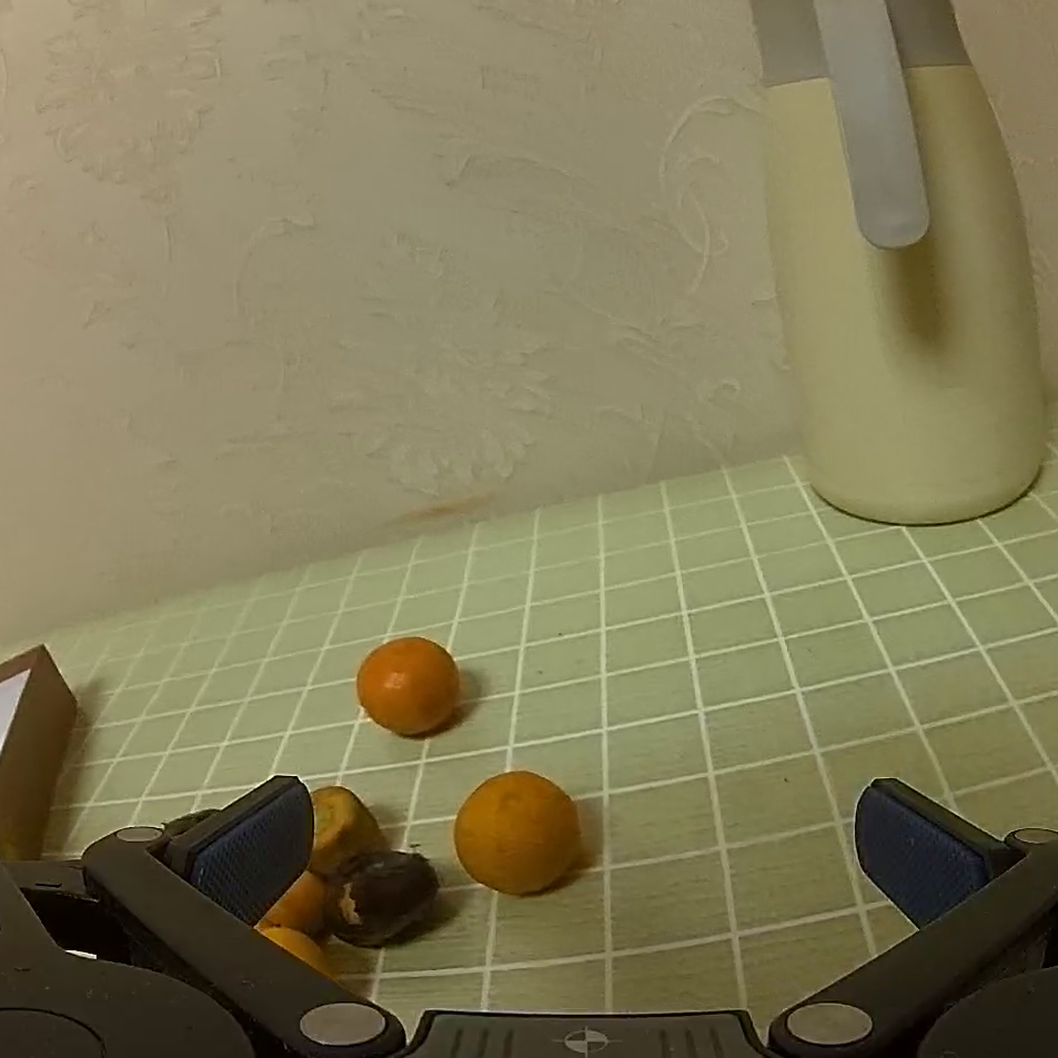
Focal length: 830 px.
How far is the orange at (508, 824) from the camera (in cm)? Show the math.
Actual span ≈ 3.9 cm
Opposite edges: (474, 790), (561, 877)
Span in pixels = √((561 - 474)² + (877 - 790)²) = 123 px
Distance = focal length × actual span / span in pixels = 830 × 3.9 / 123 = 26.3 cm
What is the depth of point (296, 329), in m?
0.472
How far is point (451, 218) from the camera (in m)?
0.441
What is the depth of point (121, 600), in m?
0.565
